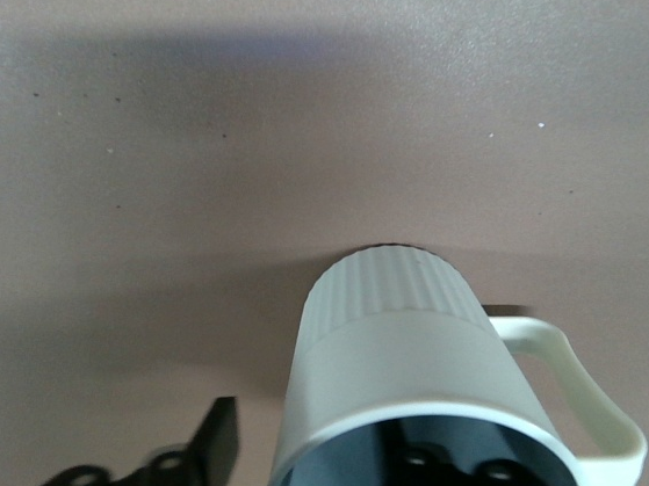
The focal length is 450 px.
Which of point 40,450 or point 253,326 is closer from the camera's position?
point 253,326

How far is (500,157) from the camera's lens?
0.535 ft

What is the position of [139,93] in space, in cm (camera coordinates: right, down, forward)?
(-6.5, -5.3, 16.1)

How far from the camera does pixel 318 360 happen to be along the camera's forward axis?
124 millimetres

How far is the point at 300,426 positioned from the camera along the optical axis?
10.4 cm

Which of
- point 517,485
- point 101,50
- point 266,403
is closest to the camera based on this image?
point 517,485

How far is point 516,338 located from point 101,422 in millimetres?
203

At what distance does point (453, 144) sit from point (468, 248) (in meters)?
0.043

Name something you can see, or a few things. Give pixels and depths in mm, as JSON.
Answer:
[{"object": "cup", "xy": [408, 374], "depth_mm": 103}]

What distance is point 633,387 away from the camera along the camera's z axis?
0.661 feet

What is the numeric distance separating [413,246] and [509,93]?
6.5 centimetres

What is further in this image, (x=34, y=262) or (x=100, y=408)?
(x=100, y=408)

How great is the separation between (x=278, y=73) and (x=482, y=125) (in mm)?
74

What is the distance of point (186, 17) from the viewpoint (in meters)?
0.150

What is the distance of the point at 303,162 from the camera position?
16.8 centimetres

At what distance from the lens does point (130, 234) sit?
7.21 inches

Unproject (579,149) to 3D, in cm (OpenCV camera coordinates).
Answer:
(9.3, -3.4, 16.0)

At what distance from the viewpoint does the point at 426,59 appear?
151 mm
